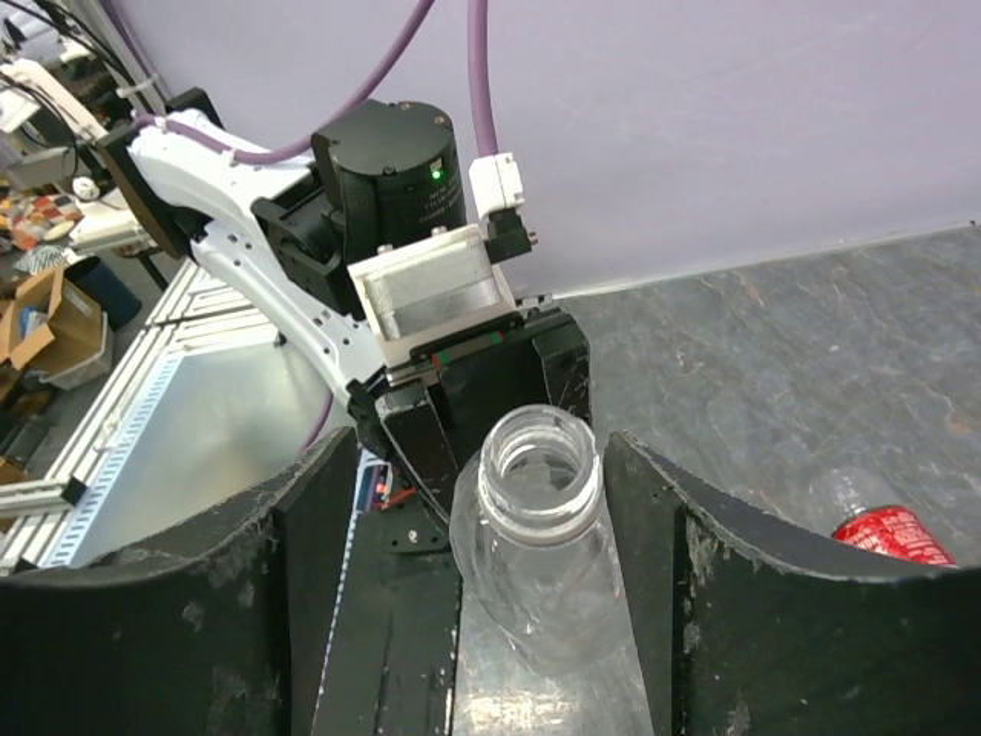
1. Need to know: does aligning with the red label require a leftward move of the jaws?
no
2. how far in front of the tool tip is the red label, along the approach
0.089 metres
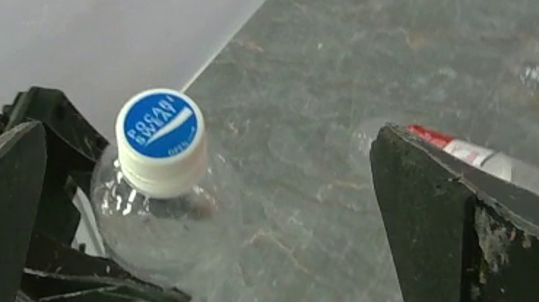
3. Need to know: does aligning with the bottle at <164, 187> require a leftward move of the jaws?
yes
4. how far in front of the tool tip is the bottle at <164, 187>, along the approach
0.011 metres
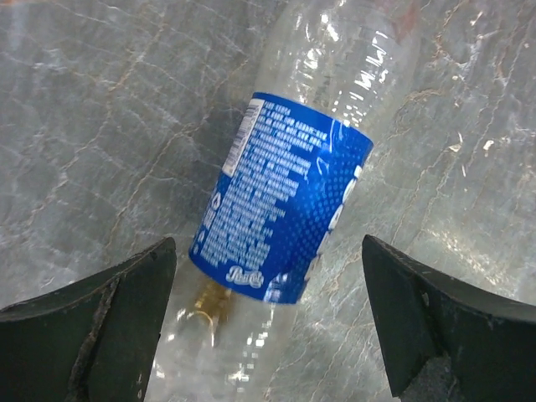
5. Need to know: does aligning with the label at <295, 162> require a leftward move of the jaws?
no
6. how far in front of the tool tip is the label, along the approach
0.007 metres
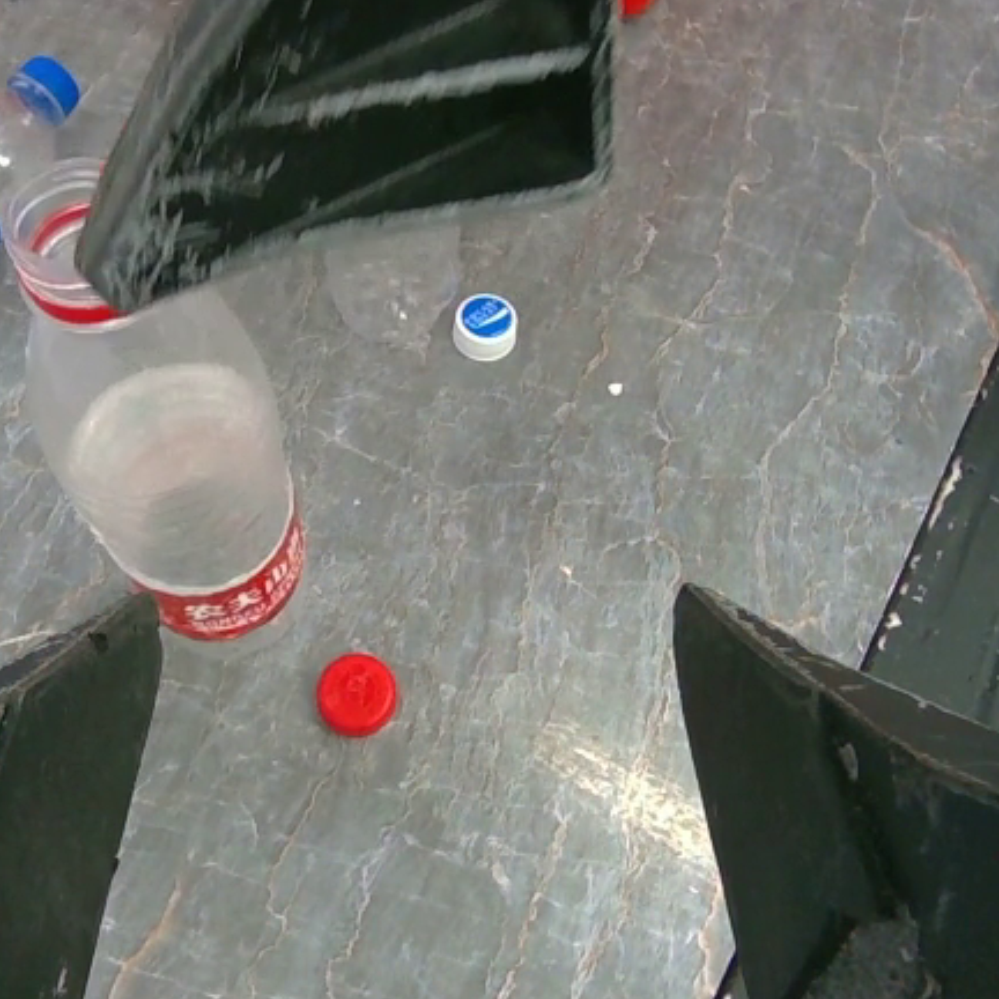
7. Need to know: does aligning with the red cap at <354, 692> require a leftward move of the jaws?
yes
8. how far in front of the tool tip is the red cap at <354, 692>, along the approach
0.090 metres
